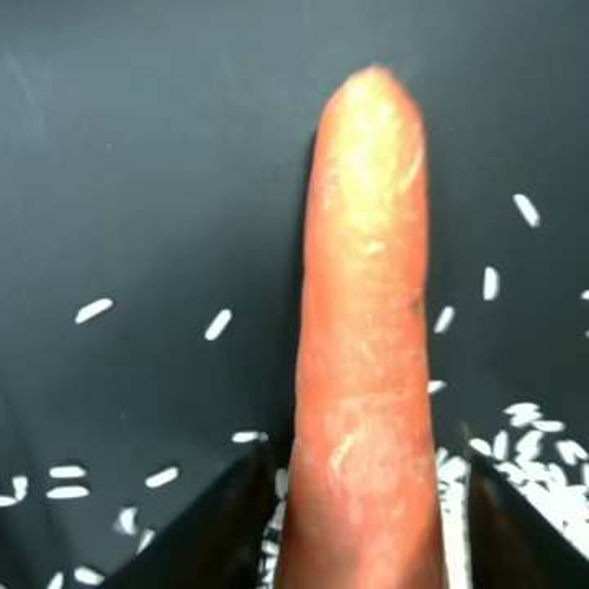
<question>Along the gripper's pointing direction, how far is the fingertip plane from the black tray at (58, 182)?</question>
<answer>around 2.2 cm</answer>
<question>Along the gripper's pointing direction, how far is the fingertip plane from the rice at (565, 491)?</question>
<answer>around 2.0 cm</answer>
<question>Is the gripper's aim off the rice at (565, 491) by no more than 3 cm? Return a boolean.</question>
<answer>false</answer>
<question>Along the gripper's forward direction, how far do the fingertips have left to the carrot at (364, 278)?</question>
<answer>around 0.8 cm</answer>
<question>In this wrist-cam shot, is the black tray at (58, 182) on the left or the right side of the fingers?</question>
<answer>left</answer>
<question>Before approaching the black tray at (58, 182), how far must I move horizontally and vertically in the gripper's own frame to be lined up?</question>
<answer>left 5.4 cm, up 4.9 cm</answer>
